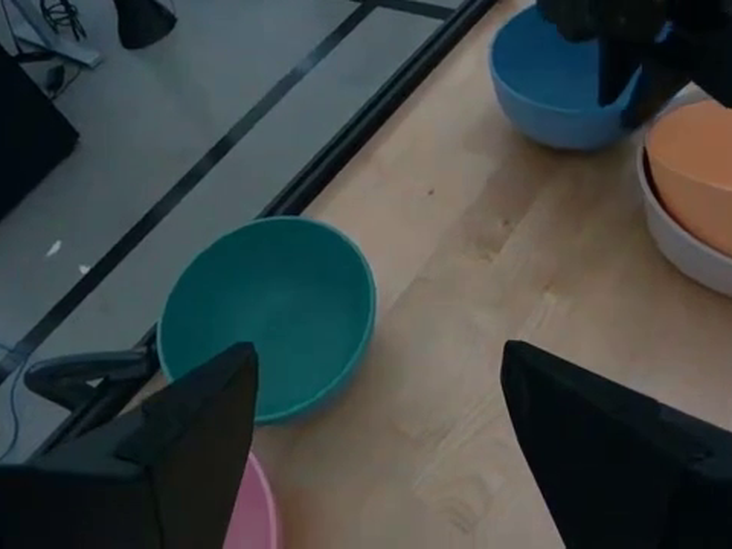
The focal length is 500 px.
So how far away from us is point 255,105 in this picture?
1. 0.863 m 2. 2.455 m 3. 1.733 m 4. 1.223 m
3
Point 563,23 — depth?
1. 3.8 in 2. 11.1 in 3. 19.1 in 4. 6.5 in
2
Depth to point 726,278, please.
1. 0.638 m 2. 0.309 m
2
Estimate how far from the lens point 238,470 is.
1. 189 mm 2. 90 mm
2
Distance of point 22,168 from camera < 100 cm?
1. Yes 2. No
2
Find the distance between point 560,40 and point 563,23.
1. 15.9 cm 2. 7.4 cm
1
